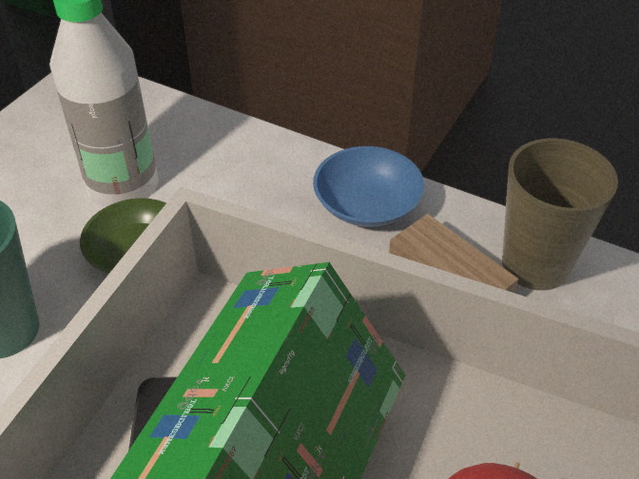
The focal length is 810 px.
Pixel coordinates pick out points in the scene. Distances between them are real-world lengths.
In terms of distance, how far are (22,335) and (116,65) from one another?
19.3 cm

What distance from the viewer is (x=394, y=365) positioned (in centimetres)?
48.1

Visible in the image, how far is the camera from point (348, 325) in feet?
1.480

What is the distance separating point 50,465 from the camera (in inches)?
18.82

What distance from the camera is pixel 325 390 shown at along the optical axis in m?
0.429

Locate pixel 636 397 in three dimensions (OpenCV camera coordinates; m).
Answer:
(0.194, 0.097, 0.488)

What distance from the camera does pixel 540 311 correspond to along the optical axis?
47.5cm

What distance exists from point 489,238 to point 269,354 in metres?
0.270

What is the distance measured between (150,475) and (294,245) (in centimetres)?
19.0

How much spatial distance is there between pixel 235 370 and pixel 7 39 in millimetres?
579

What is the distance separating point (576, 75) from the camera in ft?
7.418

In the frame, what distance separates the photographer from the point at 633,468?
484mm

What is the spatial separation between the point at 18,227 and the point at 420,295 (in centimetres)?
32.2

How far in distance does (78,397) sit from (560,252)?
32.5 cm

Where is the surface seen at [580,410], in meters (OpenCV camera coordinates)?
(0.167, 0.109, 0.511)

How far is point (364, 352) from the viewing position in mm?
460

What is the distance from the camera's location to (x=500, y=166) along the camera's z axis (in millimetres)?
1999

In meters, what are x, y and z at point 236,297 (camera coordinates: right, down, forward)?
(-0.048, 0.034, 0.467)
